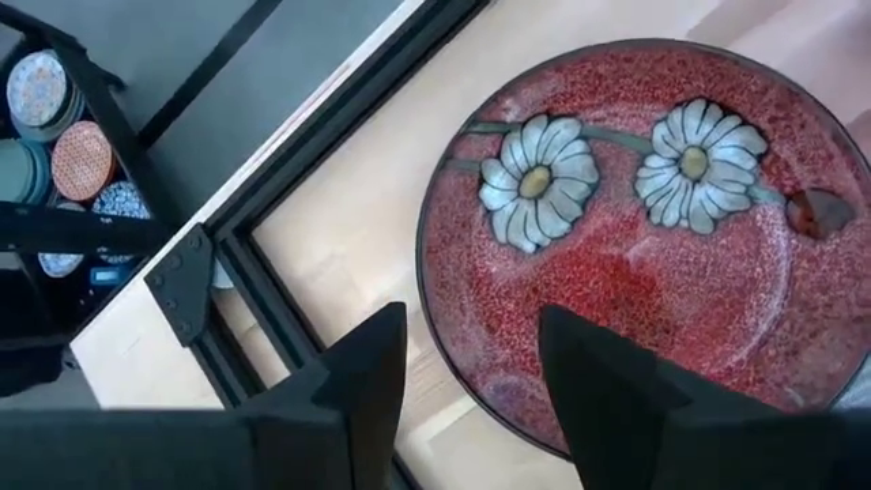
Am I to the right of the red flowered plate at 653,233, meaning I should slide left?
no
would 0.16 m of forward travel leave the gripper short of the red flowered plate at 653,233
no
